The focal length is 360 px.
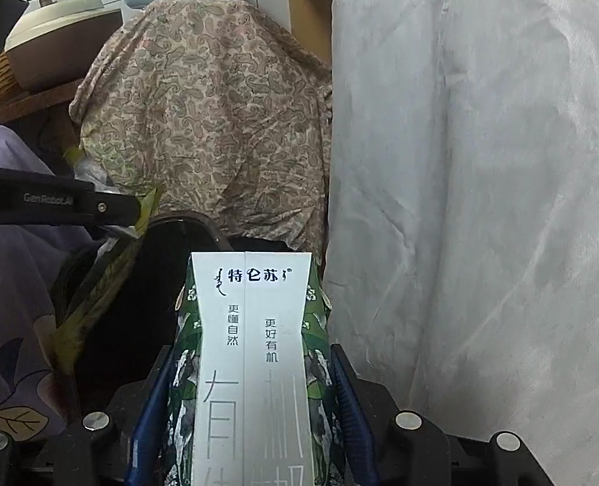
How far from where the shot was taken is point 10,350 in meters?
0.194

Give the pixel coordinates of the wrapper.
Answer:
(84, 312)

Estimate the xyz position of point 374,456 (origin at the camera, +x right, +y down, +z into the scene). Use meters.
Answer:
(0.018, 0.046, 0.066)

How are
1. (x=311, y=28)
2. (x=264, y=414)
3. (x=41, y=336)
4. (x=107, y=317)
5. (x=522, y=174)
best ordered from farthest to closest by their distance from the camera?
(x=311, y=28), (x=107, y=317), (x=41, y=336), (x=522, y=174), (x=264, y=414)

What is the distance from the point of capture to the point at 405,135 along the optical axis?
0.314 m

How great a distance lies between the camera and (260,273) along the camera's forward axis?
0.365 feet

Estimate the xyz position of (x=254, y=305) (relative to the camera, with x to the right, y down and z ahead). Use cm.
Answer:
(-1.3, 1.8, 10.3)

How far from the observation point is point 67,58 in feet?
1.757

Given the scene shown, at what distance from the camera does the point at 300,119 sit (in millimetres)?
734

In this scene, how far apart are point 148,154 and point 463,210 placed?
676 mm

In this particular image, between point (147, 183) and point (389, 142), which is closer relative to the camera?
point (389, 142)

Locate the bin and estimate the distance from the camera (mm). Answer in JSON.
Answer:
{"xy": [165, 237], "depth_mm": 441}

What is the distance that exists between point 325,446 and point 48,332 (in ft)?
1.037

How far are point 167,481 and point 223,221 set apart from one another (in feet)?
2.480

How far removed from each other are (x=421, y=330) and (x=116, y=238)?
28.2 centimetres

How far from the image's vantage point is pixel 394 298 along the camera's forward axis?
375 millimetres

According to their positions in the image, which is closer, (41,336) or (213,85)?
(41,336)

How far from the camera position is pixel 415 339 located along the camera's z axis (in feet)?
1.111

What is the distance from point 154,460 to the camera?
0.224 feet
